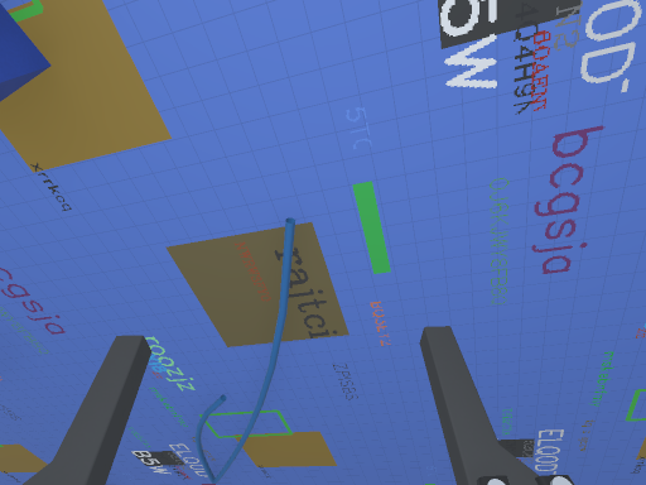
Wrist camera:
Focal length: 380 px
[request] aligned with point (93, 224) within 0.039 metres?
[reply] Nope.
[request] Is point (496, 150) at a distance of less than 0.042 metres from the tips of the gripper fingers?
[reply] Nope.
[request] What's the lateral misalignment of point (18, 443) relative to the jaws? Tell me briefly.
[reply] Roughly 0.247 metres to the left.
[request] Robot, how far forward along the approach axis is point (18, 443) from your fingertips? Tell me briefly.
[reply] About 0.067 metres.
[request] Tell me the along-axis distance from the gripper's tips to point (93, 224). Tell me briefly.
[reply] About 0.066 metres along the axis.
